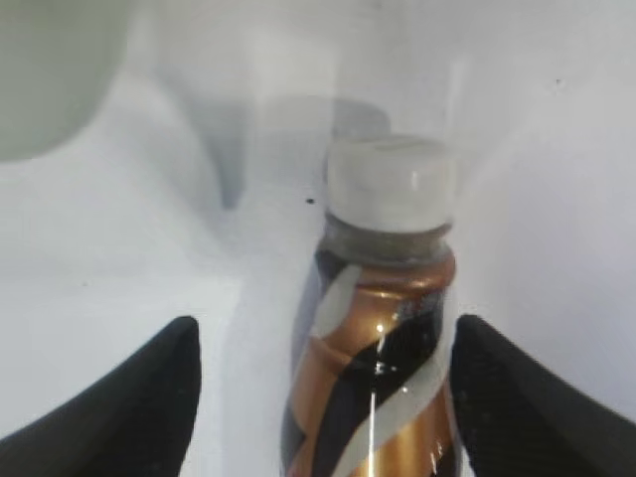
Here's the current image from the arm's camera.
is the gripper more than 0.05 m off target relative to the glossy brown coffee bottle?
[A] No
[B] Yes
Answer: [A]
Is the white cap at <392, 183> down or up from the glossy brown coffee bottle, going by the image?
[A] up
[B] down
Answer: [A]
right or left: the white cap at <392, 183> position relative to gripper in the photo?
[A] right
[B] left
Answer: [A]
